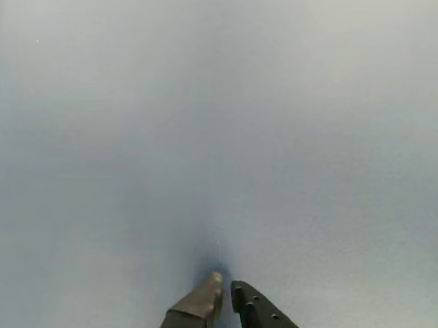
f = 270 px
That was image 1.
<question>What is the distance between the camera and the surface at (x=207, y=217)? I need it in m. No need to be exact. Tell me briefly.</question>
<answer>0.14 meters, roughly.</answer>
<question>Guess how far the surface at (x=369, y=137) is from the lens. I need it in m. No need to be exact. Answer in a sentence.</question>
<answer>I'd say 0.16 meters.</answer>
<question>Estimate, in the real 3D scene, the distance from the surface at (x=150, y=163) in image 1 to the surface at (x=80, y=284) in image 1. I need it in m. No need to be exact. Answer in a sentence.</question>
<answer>I'd say 0.08 meters.</answer>
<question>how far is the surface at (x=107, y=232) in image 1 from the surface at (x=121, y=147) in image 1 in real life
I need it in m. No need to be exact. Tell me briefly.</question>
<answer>Estimated: 0.05 meters.</answer>
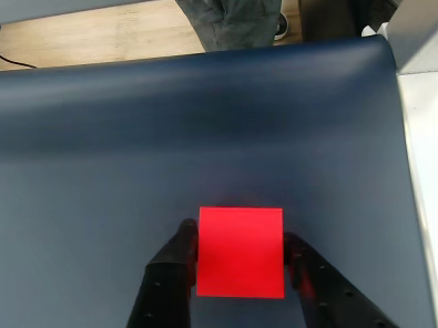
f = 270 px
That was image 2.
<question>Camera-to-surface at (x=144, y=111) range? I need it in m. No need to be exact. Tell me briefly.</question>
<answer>Roughly 0.17 meters from the viewpoint.</answer>
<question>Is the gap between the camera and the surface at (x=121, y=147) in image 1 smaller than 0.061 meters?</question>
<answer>Nope</answer>
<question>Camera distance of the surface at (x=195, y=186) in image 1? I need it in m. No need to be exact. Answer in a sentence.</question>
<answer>It's 0.15 meters away.</answer>
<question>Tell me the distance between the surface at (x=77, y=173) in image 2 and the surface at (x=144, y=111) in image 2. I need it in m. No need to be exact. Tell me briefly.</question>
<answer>About 0.06 meters.</answer>
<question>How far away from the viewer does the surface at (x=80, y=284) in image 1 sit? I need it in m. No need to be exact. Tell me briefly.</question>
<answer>About 0.13 meters.</answer>
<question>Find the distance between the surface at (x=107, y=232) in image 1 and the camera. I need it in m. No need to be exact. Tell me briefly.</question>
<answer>0.14 meters, roughly.</answer>
